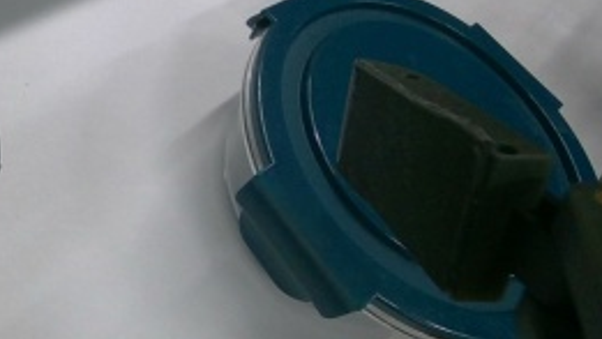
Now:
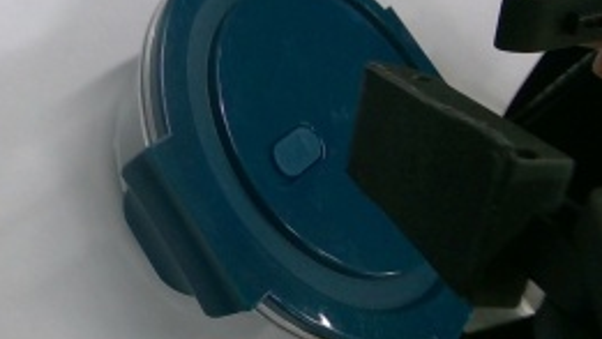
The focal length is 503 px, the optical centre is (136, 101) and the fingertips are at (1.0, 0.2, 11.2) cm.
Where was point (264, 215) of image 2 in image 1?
[366, 227]
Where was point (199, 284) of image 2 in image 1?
[314, 291]
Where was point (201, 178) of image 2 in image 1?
[305, 198]
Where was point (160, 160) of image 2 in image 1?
[267, 184]
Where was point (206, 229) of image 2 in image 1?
[314, 241]
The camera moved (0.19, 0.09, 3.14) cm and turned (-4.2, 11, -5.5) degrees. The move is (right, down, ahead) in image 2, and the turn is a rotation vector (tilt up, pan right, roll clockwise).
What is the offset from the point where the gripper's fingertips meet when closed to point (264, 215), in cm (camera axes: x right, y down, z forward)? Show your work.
In image 1: (366, 227)
Lens distortion: small, but the point shifts too little to triangulate reliably
Depth ~ 14.2 cm
Right of the camera = (x - centre x) * depth / focal length = (264 - 136) * 14.2 / 503 = 3.6 cm
Down from the camera = (y - centre y) * depth / focal length = (215 - 101) * 14.2 / 503 = 3.2 cm
Offset = (right, down, depth) - fingertips = (3.6, 3.2, 14.2) - (1.0, 0.2, 11.2) = (2.6, 3.0, 3.0) cm
Between the fingers? no
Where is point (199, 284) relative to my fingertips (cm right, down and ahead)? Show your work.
In image 1: (314, 291)
Lens distortion: small
Without the rotation = (314, 291) rotated by (4.2, -11, 5.5) degrees = (192, 253)
Shift in y = 253 - 284 = -31 px
Pixels from centre = 253 - 101 = 152 px
Depth = (focal length * move down - pixels from centre * move ahead) / shift = (503 * 0.09 - 152 * 3.14) / (-31) = (45.27 - 477.28) / (-31) = -432.01 / (-31) = 13.9 cm
Right of the camera = (x - centre x) * depth / focal length = (199 - 136) * 13.9 / 503 = 1.7 cm
Down from the camera = (y - centre y) * depth / focal length = (284 - 101) * 13.9 / 503 = 5.1 cm
Offset = (right, down, depth) - fingertips = (1.7, 5.1, 13.9) - (1.0, 0.2, 11.2) = (0.7, 4.9, 2.7) cm
Between the fingers? no
